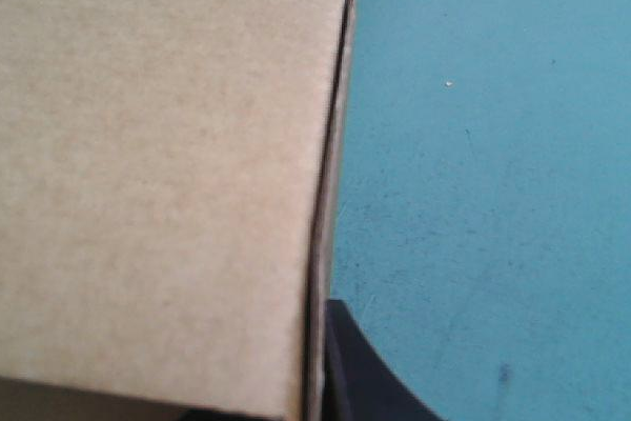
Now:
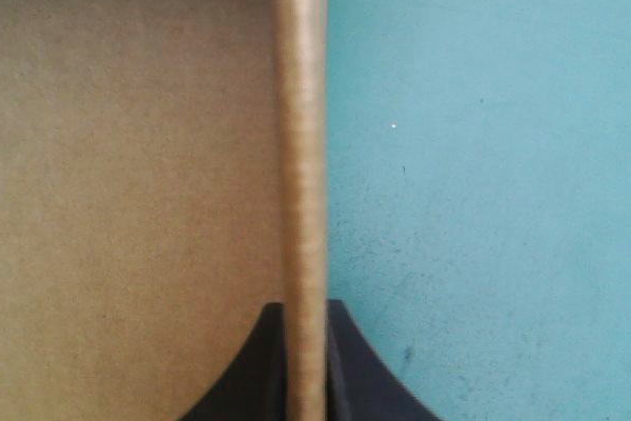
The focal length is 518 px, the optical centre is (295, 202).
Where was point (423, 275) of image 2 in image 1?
[510, 263]
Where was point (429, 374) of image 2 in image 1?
[539, 403]
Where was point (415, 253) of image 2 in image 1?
[496, 234]
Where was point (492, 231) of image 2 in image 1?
[594, 209]
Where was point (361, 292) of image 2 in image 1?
[426, 285]
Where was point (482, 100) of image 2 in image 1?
[554, 61]
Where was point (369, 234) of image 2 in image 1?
[430, 209]
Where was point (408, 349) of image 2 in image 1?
[504, 367]
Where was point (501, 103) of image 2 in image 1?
[577, 65]
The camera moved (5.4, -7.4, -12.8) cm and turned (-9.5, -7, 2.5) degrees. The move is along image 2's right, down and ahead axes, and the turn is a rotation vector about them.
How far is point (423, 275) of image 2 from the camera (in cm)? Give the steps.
Match in image 1: (510, 263)
Lens distortion: small
Without the rotation = (510, 263) rotated by (9.5, 7, -2.5) degrees = (588, 166)
Disparity in x = 588 - 423 = 165 px
Pixels from centre = 588 - 295 = 293 px
Depth = (focal length * move right - pixels from centre * move ahead) / disparity = (518 * 5.4 - 293 * (-12.8)) / 165 = (2797.2 - (-3750.4)) / 165 = 6547.6 / 165 = 39.7 cm
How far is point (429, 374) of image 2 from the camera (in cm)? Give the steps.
Match in image 1: (539, 403)
Lens distortion: small
Without the rotation = (539, 403) rotated by (9.5, 7, -2.5) degrees = (614, 307)
Disparity in x = 614 - 429 = 185 px
Pixels from centre = 614 - 295 = 319 px
Depth = (focal length * move right - pixels from centre * move ahead) / disparity = (518 * 5.4 - 319 * (-12.8)) / 185 = (2797.2 - (-4083.2)) / 185 = 6880.4 / 185 = 37.2 cm
